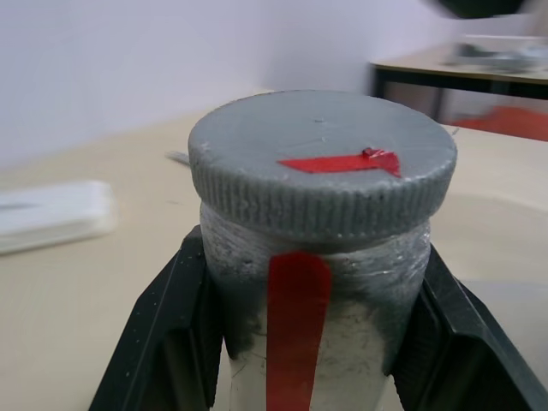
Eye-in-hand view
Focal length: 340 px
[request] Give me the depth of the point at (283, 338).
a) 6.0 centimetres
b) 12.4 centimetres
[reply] a)
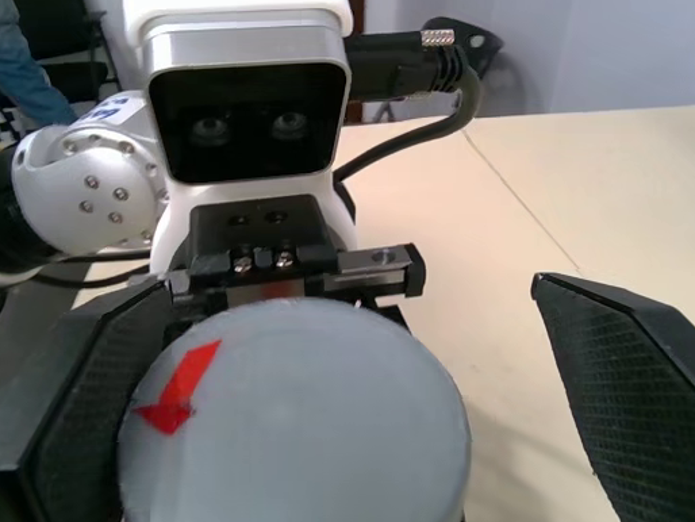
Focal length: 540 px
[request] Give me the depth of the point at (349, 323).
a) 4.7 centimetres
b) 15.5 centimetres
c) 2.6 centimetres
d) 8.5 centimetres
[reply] d)
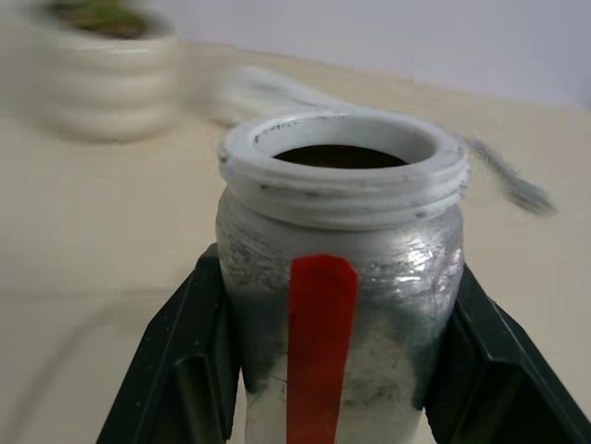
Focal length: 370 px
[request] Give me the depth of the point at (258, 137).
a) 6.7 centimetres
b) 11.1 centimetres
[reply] a)
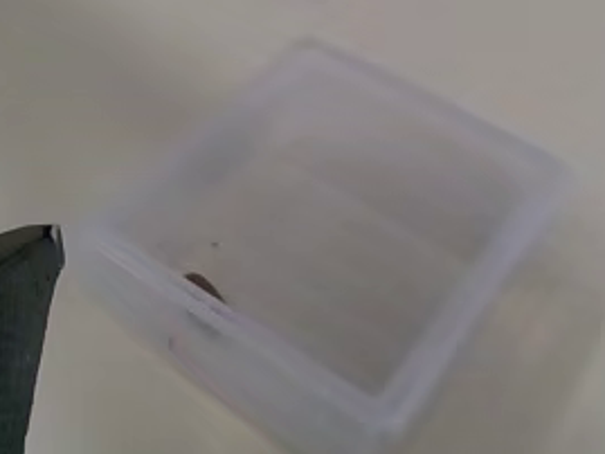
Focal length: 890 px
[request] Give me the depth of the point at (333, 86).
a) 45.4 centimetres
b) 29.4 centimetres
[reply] b)
